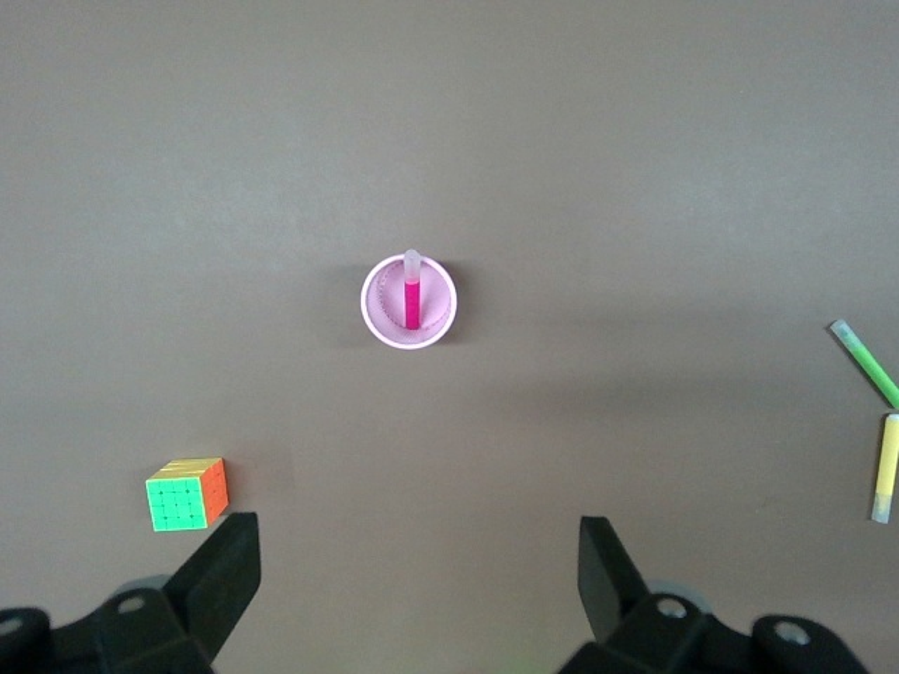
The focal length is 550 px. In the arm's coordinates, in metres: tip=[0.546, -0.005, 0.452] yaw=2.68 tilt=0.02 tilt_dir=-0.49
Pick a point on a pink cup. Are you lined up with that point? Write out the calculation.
Pink cup: pixel (385, 323)
Where the gripper would land: (453, 362)
Error right in the picture: about -0.070 m
Error up in the picture: about 0.048 m
Picture right, in the arm's axes = (cos(yaw), sin(yaw)) = (cos(2.68), sin(2.68)) = (-0.895, 0.445)
Picture up, in the arm's axes = (-sin(yaw), cos(yaw)) = (-0.445, -0.895)
Move = error right * picture right + error up * picture up = -0.070 * (-0.895, 0.445) + 0.048 * (-0.445, -0.895) = (0.041, -0.074) m
New position = tip + move = (0.546, -0.005) + (0.041, -0.074) = (0.587, -0.079) m
Distance to move = sqrt(0.041^2 + (-0.074)^2) = 0.085 m
Lined up (within 0.02 m)? 0.085 >= 0.02, so no
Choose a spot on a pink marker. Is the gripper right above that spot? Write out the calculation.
Pink marker: pixel (410, 260)
Where the gripper would land: (453, 362)
Error right in the picture: about -0.034 m
Error up in the picture: about 0.108 m
Picture right, in the arm's axes = (cos(yaw), sin(yaw)) = (cos(2.68), sin(2.68)) = (-0.895, 0.445)
Picture up, in the arm's axes = (-sin(yaw), cos(yaw)) = (-0.445, -0.895)
Move = error right * picture right + error up * picture up = -0.034 * (-0.895, 0.445) + 0.108 * (-0.445, -0.895) = (-0.018, -0.112) m
New position = tip + move = (0.546, -0.005) + (-0.018, -0.112) = (0.528, -0.117) m
Distance to move = sqrt((-0.018)^2 + (-0.112)^2) = 0.113 m
Lined up (within 0.02 m)? 0.113 >= 0.02, so no
